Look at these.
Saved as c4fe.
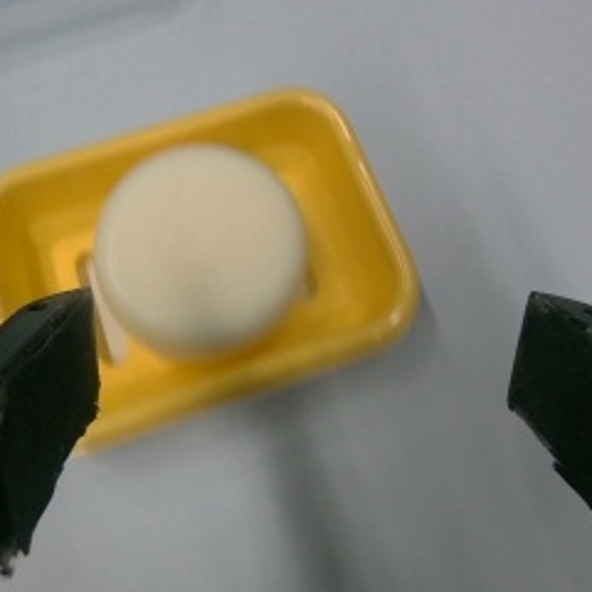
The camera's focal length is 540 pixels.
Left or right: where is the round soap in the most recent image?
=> left
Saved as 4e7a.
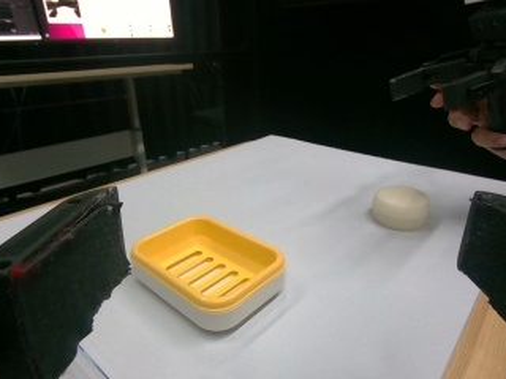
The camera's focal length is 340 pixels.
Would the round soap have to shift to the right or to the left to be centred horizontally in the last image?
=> left
